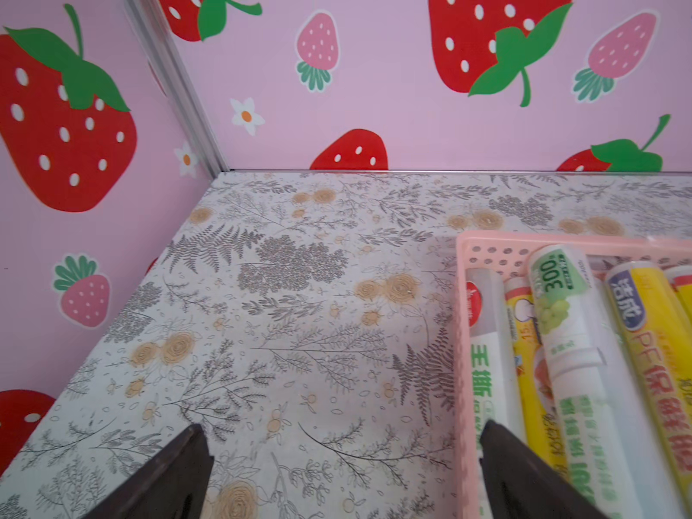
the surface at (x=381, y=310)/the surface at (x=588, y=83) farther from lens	surface at (x=588, y=83)
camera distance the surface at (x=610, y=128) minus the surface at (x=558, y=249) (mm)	164
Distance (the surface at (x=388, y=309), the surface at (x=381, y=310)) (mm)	8
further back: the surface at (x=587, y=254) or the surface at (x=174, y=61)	surface at (x=174, y=61)
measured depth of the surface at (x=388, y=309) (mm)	335
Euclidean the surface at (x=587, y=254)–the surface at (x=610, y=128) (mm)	293
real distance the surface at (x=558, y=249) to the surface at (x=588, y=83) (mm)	297
